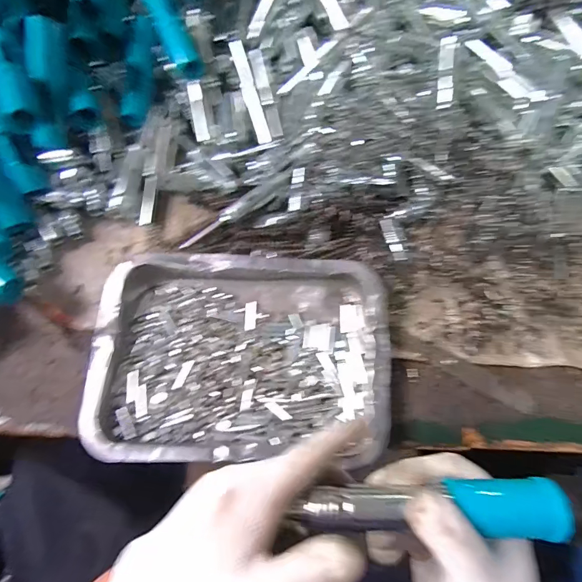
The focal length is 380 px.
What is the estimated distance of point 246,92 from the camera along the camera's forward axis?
458 millimetres

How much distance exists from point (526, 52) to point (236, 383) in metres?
0.480

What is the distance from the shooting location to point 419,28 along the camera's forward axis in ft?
1.481

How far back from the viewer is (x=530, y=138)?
1.348ft

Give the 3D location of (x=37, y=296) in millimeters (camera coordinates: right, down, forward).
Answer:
(-258, 6, 387)

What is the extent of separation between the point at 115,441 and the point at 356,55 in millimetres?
474

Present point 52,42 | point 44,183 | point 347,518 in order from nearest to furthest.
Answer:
point 347,518, point 52,42, point 44,183

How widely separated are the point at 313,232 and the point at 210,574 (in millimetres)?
305

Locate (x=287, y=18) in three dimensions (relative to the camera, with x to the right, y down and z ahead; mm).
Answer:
(-4, -338, 473)

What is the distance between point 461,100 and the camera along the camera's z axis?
1.369 feet

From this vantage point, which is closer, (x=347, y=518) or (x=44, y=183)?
(x=347, y=518)

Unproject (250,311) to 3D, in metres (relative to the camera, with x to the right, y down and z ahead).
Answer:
(-0.040, 0.020, 0.379)

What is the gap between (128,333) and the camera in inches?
14.23

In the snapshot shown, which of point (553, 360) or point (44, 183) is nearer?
point (553, 360)

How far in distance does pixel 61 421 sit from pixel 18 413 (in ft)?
0.130

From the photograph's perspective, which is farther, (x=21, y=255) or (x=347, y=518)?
(x=21, y=255)

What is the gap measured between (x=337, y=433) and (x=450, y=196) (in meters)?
0.299

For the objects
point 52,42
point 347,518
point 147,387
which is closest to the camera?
point 347,518

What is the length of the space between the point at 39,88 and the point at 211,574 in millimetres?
452

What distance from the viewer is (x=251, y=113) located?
453mm

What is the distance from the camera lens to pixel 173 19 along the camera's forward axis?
446mm

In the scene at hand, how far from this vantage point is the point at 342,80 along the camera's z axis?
1.467 feet

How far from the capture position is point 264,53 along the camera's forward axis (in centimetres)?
47.4
